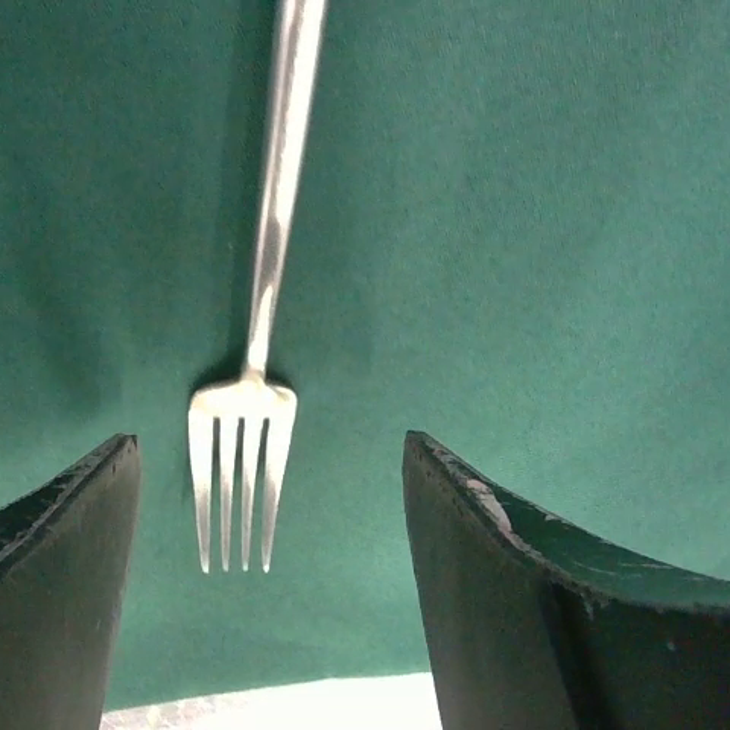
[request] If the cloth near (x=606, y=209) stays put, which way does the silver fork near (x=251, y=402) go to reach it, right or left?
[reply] right
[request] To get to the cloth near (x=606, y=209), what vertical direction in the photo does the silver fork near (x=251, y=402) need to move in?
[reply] up
